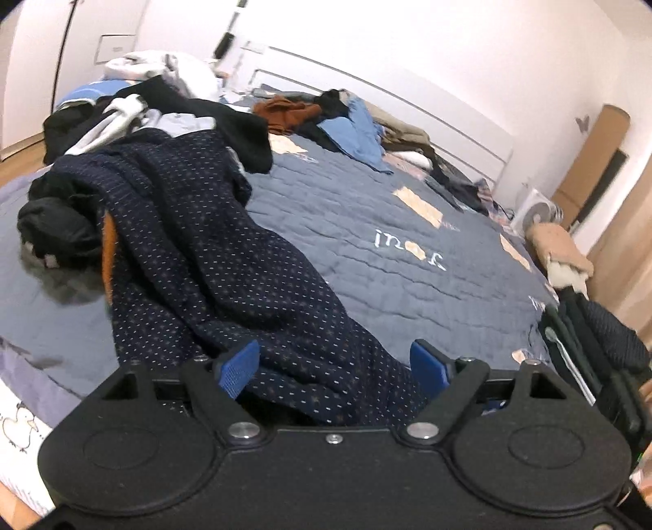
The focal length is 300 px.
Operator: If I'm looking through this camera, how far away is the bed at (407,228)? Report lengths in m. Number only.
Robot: 0.793
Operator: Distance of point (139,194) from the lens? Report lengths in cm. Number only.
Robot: 28.5
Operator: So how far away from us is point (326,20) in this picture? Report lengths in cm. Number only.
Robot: 138.9
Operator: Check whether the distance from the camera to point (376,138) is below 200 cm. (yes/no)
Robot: yes
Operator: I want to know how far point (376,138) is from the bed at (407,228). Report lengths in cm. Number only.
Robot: 62.6
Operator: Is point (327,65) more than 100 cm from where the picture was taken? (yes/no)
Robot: yes
